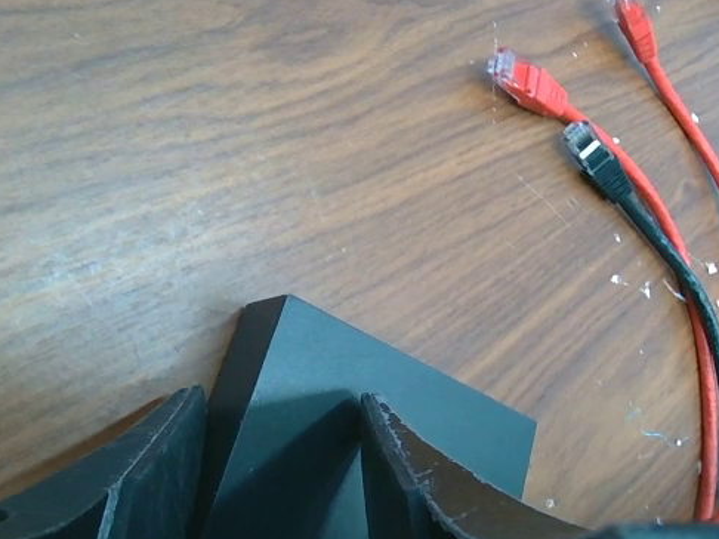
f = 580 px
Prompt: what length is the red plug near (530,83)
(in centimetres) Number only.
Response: 3.9

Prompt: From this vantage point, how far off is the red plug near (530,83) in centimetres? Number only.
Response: 23.1

